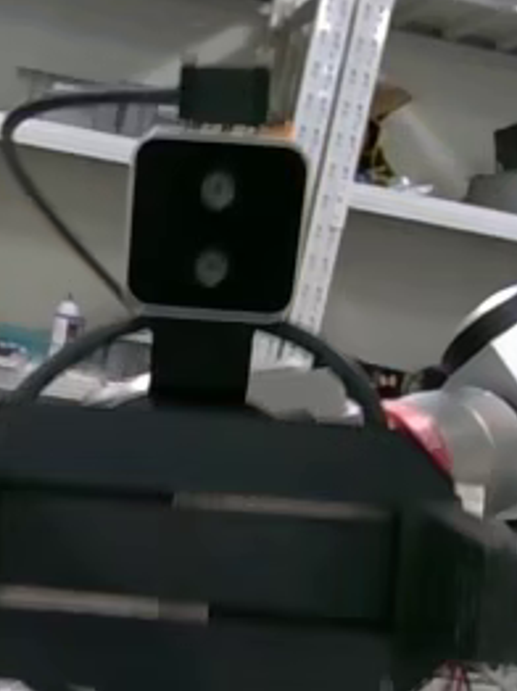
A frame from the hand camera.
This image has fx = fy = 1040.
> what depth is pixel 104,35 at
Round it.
About 2.9 m from the camera.
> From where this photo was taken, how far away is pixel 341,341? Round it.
Maybe 3.1 m.
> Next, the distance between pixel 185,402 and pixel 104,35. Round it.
Roughly 2.8 m.
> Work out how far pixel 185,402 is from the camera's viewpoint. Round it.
0.3 m or so.
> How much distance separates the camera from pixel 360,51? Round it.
About 2.6 m from the camera.
